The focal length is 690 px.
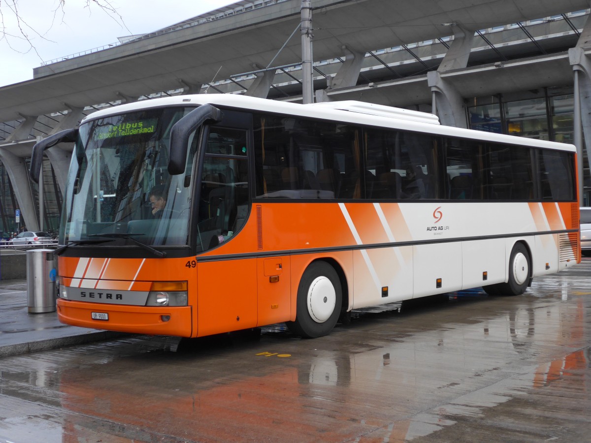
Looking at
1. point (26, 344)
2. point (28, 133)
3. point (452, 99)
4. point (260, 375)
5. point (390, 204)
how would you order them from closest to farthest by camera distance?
point (260, 375) < point (26, 344) < point (390, 204) < point (452, 99) < point (28, 133)

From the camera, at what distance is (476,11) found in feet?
100.0

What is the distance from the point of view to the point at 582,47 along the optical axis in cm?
2858

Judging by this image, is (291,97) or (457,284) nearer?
(457,284)

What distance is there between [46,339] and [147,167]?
122 inches

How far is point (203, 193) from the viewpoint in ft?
27.5

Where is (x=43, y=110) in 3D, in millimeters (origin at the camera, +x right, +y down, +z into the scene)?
(-18883, -8309, 51906)

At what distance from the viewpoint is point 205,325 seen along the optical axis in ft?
27.2

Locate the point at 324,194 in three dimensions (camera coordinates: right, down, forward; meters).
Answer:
(0.43, -0.40, 10.12)

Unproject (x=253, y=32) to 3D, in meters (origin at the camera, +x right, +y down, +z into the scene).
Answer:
(-2.19, -9.94, 36.50)

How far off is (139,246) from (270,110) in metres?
2.63

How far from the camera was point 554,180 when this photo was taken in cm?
1586

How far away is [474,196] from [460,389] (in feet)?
23.6

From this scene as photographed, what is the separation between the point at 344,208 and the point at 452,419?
5157mm

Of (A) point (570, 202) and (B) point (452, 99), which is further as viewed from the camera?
(B) point (452, 99)

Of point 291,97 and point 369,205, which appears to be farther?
point 291,97

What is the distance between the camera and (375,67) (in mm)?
38938

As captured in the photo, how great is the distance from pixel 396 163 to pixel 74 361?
19.3 feet

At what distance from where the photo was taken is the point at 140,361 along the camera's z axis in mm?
8711

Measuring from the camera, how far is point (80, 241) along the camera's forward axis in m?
8.84

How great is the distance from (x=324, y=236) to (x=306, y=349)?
69.2 inches

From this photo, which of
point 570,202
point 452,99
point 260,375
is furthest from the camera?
point 452,99

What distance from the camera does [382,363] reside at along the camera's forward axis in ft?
26.4
